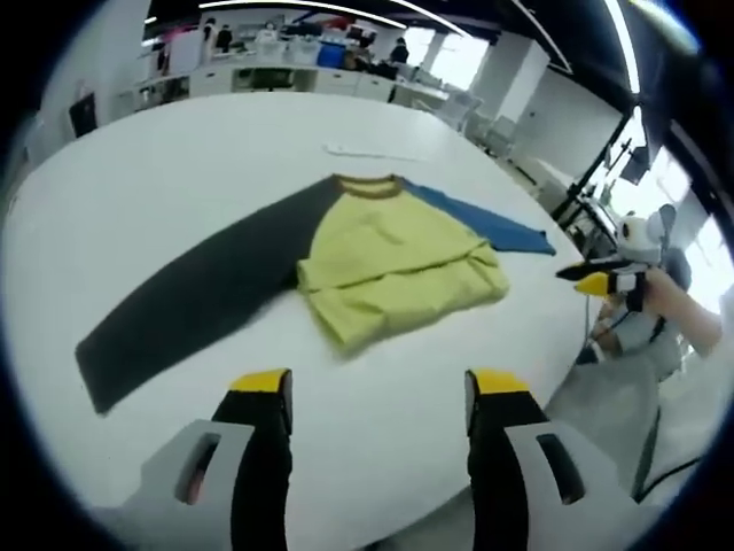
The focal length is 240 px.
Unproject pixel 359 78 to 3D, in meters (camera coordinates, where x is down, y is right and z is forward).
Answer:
(-1.824, -0.168, 1.802)

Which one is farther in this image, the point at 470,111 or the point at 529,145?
the point at 529,145

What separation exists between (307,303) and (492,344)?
0.230m

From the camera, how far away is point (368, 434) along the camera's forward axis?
0.176 m

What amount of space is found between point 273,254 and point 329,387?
0.157 m

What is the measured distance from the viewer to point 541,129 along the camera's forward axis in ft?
11.077

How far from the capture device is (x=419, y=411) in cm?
20.1

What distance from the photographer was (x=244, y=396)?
75mm

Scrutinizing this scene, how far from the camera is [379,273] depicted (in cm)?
27.1

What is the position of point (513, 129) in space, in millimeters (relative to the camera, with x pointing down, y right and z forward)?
(-2186, 2128, 2899)

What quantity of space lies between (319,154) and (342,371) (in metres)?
0.410

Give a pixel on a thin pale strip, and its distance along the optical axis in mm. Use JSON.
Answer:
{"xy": [367, 150], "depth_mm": 515}

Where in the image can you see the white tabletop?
[149,172]

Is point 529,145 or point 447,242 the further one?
point 529,145

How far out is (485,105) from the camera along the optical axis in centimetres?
334.9

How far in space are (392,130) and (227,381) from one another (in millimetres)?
765

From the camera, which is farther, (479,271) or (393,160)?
(393,160)

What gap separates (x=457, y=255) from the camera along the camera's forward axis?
1.105 feet

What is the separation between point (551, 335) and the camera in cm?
32.3

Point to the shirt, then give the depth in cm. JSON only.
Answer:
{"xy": [396, 270], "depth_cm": 28.1}
